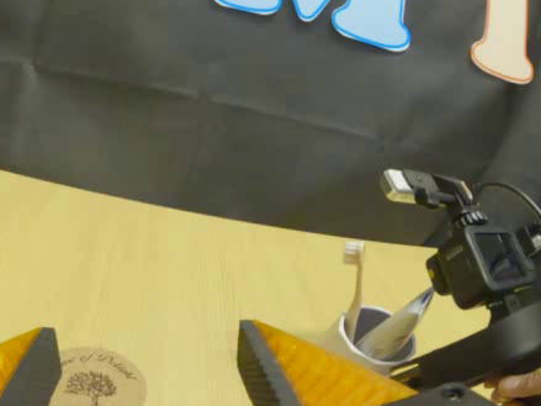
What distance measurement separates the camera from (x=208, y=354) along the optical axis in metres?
0.411

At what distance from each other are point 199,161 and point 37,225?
14.85 inches

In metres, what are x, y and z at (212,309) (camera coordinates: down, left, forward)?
(0.154, 0.067, 0.485)

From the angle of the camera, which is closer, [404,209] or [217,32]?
[217,32]

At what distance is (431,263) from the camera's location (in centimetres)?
32.7

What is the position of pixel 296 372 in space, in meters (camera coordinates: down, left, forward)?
(0.063, -0.012, 0.121)

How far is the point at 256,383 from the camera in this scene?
0.127 meters

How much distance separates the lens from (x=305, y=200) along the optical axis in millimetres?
894

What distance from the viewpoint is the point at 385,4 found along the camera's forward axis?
0.727 m

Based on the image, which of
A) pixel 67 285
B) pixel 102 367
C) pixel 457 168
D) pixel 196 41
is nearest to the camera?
pixel 102 367

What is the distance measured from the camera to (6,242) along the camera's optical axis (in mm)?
437

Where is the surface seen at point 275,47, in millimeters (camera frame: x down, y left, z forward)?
(-343, -23, 729)

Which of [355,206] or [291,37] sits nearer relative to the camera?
[291,37]

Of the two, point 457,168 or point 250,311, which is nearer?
point 250,311

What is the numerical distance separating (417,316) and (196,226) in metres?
0.422

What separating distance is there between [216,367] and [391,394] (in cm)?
33.3

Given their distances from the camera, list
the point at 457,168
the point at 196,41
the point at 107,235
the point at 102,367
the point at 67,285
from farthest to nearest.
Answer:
the point at 457,168 → the point at 196,41 → the point at 107,235 → the point at 67,285 → the point at 102,367

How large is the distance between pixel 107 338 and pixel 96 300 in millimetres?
67

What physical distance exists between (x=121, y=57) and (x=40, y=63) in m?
0.168

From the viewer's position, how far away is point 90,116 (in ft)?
2.293

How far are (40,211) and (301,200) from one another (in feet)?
1.819

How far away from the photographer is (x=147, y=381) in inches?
13.57

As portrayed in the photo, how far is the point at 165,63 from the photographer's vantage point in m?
0.693
